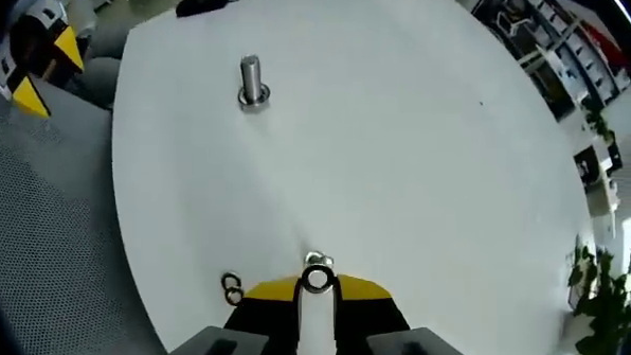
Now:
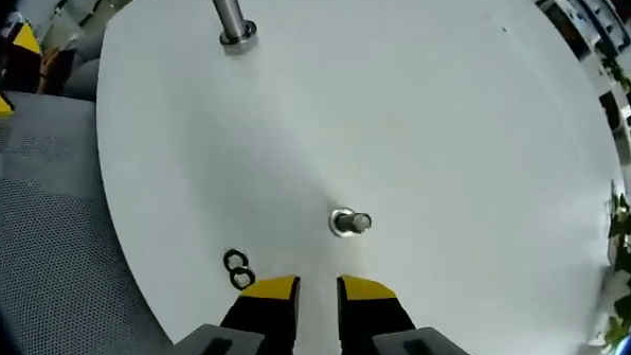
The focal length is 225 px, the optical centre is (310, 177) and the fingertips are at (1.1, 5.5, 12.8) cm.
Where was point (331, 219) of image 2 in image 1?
[306, 259]
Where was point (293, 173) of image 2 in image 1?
[282, 220]
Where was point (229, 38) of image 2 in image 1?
[246, 99]
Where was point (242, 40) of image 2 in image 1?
[257, 103]
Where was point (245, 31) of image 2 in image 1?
[260, 94]
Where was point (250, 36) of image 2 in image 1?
[264, 100]
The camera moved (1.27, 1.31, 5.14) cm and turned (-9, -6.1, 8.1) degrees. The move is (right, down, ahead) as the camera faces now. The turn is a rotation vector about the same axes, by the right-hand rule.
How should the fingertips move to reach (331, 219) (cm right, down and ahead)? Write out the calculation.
In image 1: (306, 259)
Lens distortion: small
Without the rotation = (306, 259) rotated by (9, 6.1, -8.1) degrees = (338, 219)
Parallax in x = 338 - 331 = 7 px, too small to triangulate
Depth by eye ≈ 14.7 cm
Right of the camera = (x - centre x) × depth / focal length = (331 - 310) × 14.7 / 225 = 1.4 cm
Down from the camera = (y - centre y) × depth / focal length = (219 - 177) × 14.7 / 225 = 2.7 cm
Offset = (right, down, depth) - fingertips = (1.4, 2.7, 14.7) - (1.1, 5.5, 12.8) = (0.3, -2.8, 1.9) cm
Would the fingertips close on that exact spot? no
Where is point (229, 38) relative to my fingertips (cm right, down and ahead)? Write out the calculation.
In image 1: (246, 99)
Lens distortion: too large to triangulate
Depth by eye ≈ 16.2 cm
Right of the camera ≈ -7.3 cm
Down from the camera ≈ -12.4 cm
Offset = (right, down, depth) - fingertips = (-7.3, -12.4, 16.2) - (1.1, 5.5, 12.8) = (-8.4, -17.9, 3.4) cm
Would the fingertips close on that exact spot? no
